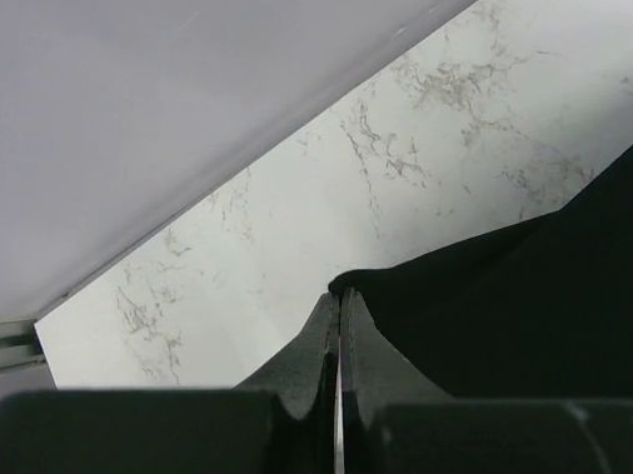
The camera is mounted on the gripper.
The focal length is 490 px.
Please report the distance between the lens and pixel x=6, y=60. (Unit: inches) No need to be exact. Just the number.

6

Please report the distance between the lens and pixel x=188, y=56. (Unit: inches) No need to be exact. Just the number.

8

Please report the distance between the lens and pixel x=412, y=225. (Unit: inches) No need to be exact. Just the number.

10

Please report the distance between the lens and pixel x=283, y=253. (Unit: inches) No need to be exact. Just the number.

11

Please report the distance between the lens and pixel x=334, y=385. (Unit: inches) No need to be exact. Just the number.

3

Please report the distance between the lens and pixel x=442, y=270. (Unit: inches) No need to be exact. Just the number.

8

